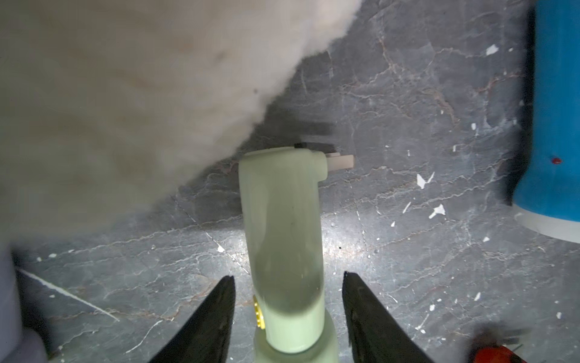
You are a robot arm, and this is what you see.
Of the pale green flashlight @ (282,227) and the spot at pixel (161,340), the one in front from the camera's view is the pale green flashlight @ (282,227).
The distance of the plug @ (340,163) from the pale green flashlight @ (282,227) is about 5 centimeters.
The distance from the camera to the spot at pixel (417,343) is 15 centimeters.
In this image, the depth of the plug @ (340,163) is roughly 11 centimeters.
